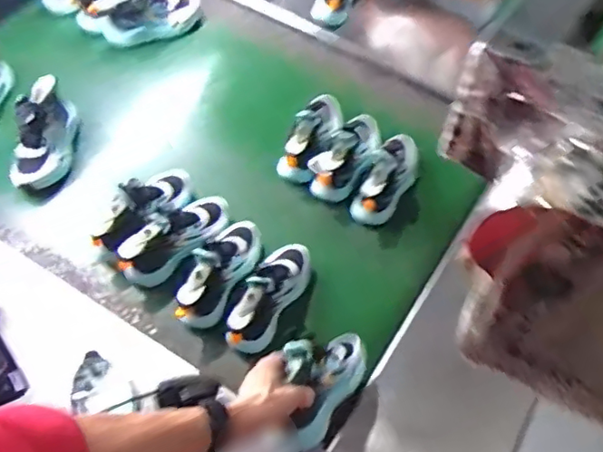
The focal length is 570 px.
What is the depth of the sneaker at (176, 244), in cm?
99.9
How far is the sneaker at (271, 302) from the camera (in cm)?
94.4
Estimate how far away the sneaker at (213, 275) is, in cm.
95.9
